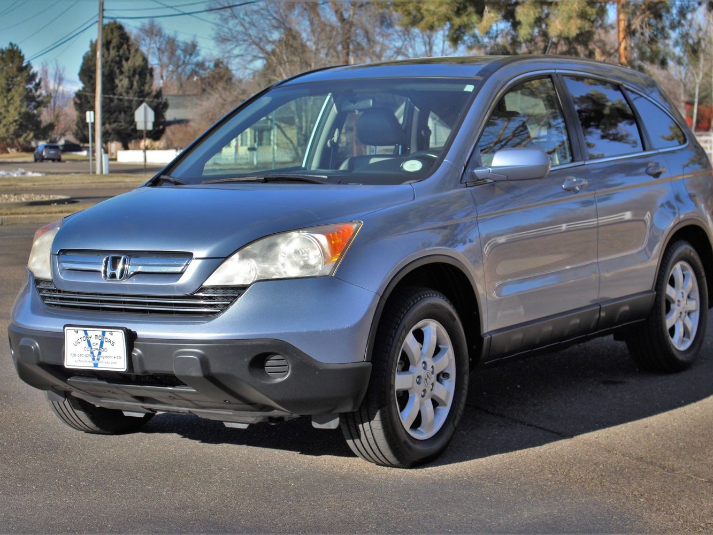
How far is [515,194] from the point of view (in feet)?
15.7

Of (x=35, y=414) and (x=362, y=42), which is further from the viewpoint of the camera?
(x=362, y=42)

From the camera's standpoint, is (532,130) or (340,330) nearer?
(340,330)

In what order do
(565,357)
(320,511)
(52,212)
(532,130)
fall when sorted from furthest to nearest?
1. (52,212)
2. (565,357)
3. (532,130)
4. (320,511)

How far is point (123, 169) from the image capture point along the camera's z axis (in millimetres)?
54384

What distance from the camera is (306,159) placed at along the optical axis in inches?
206

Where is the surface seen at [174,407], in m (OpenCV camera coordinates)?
(-0.74, 0.57, 3.92)

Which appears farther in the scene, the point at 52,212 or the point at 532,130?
the point at 52,212

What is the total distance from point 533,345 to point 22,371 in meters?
2.47

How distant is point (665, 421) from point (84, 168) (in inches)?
2084

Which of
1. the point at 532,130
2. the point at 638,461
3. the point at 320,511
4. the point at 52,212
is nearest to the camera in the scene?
the point at 320,511

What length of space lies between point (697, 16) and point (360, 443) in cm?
1848

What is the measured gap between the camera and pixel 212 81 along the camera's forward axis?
62547 millimetres

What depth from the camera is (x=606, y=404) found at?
17.7 ft

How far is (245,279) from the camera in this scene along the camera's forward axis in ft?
12.1

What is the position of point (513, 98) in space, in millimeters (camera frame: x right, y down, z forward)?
(829, -892, 5080)

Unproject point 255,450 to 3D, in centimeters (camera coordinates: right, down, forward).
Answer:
(-47, 85, 450)

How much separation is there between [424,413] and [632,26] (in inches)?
694

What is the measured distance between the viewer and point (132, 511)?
12.0ft

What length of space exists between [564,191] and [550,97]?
0.62 m

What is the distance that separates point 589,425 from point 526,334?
2.02 ft

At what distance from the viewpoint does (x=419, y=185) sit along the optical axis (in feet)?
14.2

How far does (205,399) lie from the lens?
378 cm
